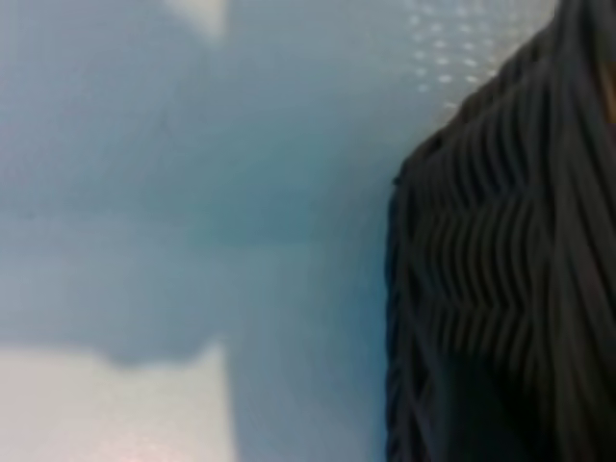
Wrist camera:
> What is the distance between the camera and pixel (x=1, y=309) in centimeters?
12.3
